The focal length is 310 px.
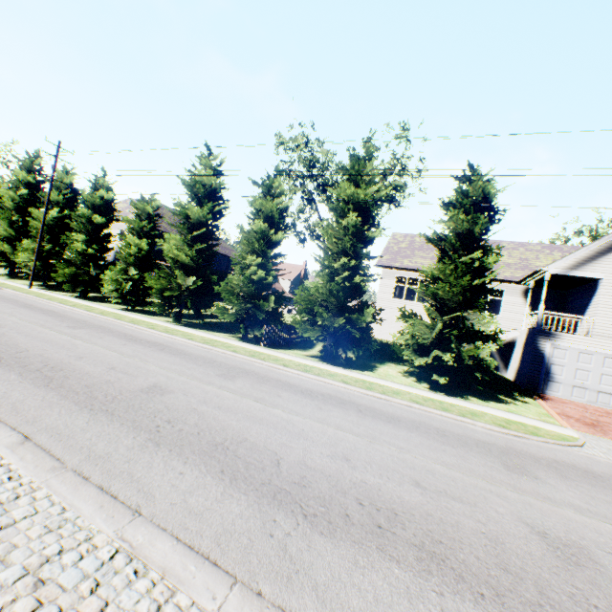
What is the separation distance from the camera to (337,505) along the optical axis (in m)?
4.24

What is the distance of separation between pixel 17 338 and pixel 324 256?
1260 centimetres

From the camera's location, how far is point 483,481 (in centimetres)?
588

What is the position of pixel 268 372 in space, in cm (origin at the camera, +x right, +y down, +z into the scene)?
(-144, 253, 1163)

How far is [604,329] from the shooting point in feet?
52.9

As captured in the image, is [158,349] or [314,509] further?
[158,349]

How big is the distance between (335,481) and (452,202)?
13.9 metres

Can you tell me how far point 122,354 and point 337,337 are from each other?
10.1m

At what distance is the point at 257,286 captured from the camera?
18641 mm

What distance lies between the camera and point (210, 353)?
13.2 m

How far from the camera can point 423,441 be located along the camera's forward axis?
7434mm

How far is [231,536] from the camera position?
3.33m

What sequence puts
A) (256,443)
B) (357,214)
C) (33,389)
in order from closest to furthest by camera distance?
(256,443), (33,389), (357,214)

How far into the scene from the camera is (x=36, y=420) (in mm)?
4957

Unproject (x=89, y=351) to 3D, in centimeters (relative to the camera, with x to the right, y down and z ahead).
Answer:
(-684, 143, 966)

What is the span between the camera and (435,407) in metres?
10.7

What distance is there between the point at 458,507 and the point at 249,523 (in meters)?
3.36

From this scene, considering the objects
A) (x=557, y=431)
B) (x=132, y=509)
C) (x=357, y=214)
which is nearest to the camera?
(x=132, y=509)

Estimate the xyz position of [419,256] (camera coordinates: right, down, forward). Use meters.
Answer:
(9.68, -4.21, 26.14)

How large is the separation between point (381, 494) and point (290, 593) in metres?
2.32

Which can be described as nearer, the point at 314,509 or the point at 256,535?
the point at 256,535

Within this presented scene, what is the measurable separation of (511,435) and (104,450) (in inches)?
419
